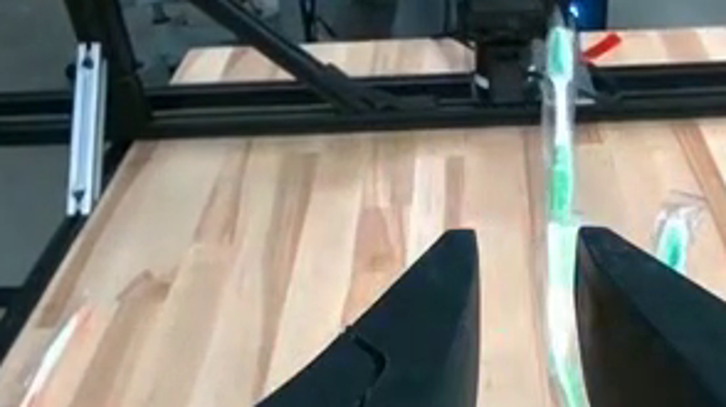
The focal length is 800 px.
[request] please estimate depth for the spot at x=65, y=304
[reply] Estimated at 631 millimeters.
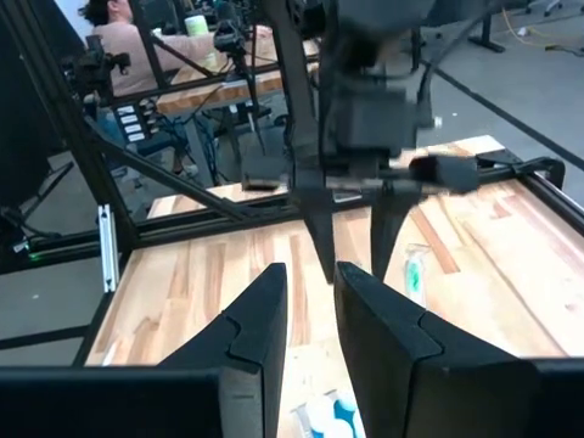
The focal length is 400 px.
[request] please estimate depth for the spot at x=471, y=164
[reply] Estimated at 305 millimeters.
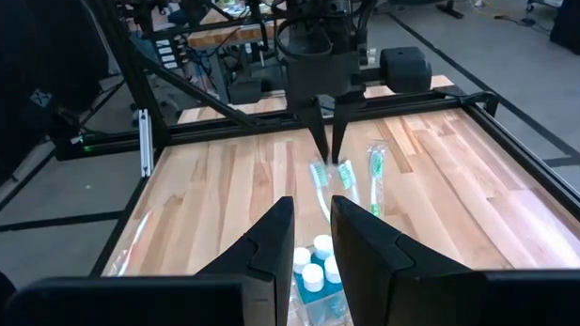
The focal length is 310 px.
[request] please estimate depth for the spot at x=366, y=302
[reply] Estimated at 75 millimeters.
